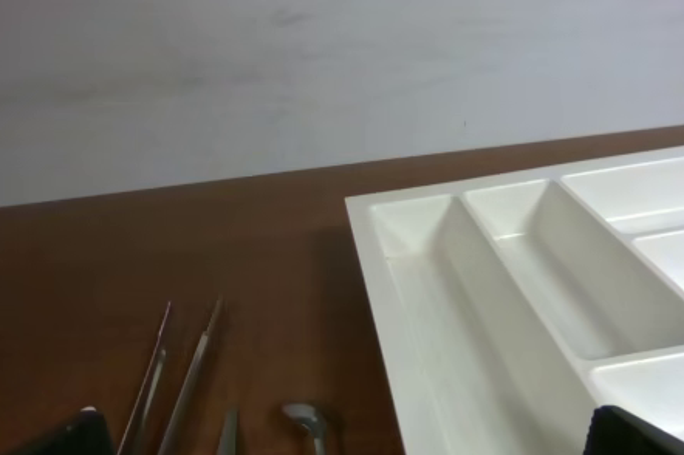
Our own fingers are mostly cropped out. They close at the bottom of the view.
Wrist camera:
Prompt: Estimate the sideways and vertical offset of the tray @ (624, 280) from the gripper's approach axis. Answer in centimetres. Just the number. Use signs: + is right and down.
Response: [18.0, 8.7]

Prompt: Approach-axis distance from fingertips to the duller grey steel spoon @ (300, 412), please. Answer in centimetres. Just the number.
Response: 15.9

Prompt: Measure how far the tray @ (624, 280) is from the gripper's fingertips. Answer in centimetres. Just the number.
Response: 29.8

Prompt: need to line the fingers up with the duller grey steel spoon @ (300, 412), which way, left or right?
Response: left

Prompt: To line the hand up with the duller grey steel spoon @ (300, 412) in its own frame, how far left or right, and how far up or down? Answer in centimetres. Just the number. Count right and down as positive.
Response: [-3.1, 14.4]

